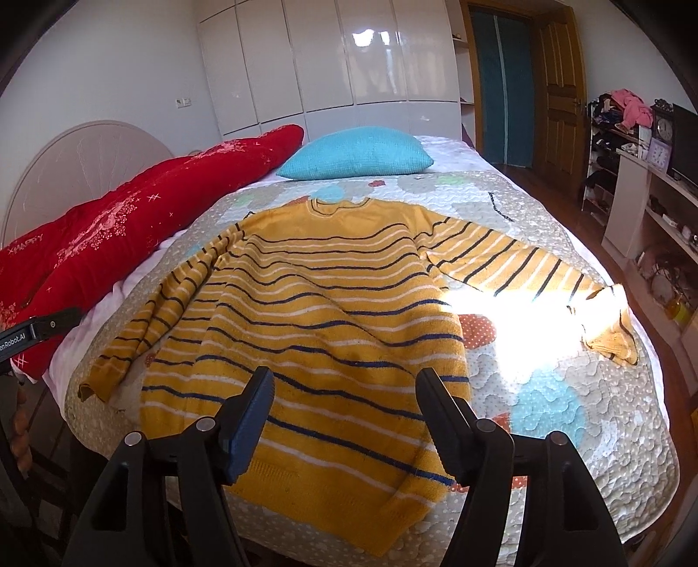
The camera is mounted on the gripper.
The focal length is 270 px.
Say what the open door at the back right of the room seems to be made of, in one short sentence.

The door seems to be made of wood.

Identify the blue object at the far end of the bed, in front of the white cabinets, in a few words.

A blue pillow

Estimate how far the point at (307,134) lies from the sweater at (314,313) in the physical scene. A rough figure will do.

219 centimetres.

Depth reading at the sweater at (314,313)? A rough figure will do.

28 centimetres.

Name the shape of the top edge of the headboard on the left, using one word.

Curved

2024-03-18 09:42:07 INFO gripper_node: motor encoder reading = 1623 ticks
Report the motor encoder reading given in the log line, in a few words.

1623 ticks

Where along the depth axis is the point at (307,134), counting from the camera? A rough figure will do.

194 centimetres.

